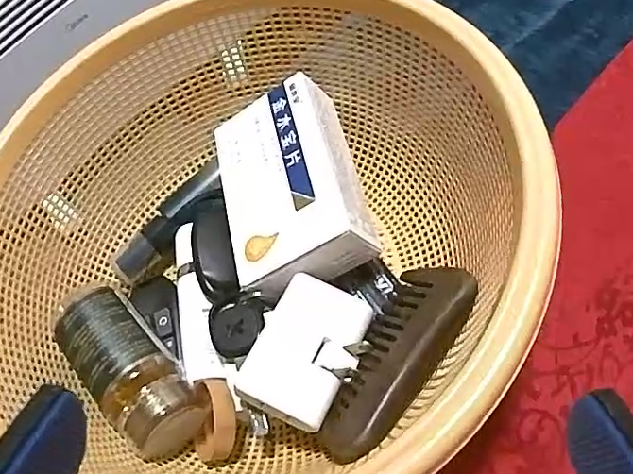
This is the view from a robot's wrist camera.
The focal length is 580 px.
Q: I'd like the distance from the camera to the white charger at 293,372. (in inches) Roughly is fine.
A: 9 inches.
Q: Check whether the white charger at 293,372 measures more than 4 inches from side to side.
A: No.
